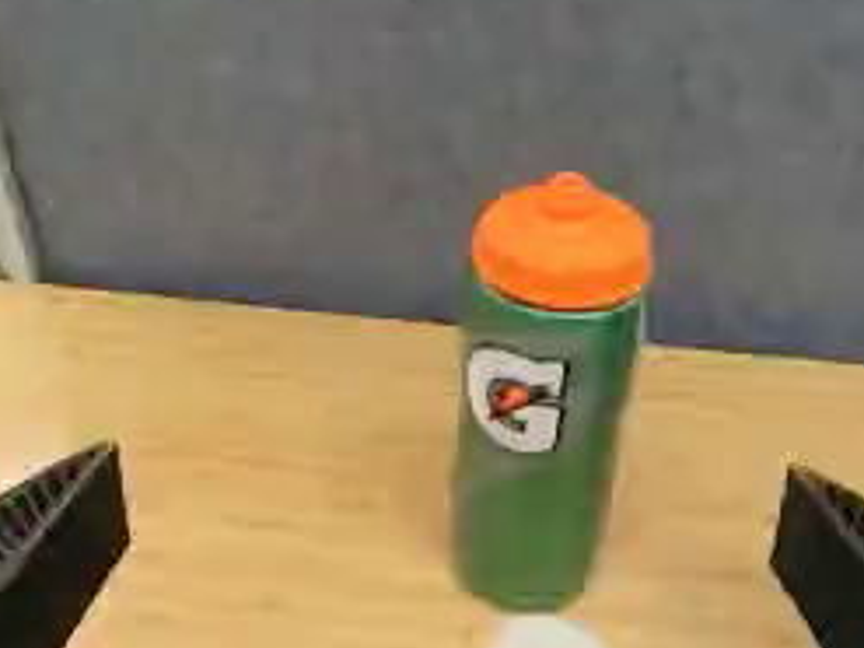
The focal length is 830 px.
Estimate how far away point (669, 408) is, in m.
0.55
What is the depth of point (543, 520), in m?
0.37
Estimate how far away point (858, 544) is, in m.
0.15
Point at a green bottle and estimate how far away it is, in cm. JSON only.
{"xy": [561, 253], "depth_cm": 30.8}
